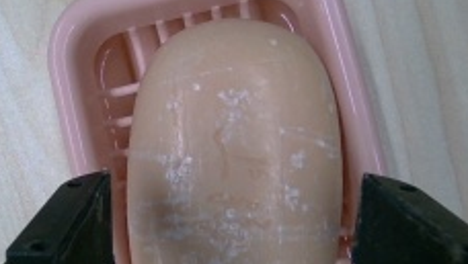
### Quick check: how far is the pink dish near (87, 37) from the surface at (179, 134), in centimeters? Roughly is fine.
4

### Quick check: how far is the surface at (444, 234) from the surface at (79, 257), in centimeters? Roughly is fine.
6

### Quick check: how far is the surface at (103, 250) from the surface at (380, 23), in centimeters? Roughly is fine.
13

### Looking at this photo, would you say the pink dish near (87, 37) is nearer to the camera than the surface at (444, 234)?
no

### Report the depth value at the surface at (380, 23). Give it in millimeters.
165

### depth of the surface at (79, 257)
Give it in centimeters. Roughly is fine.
7

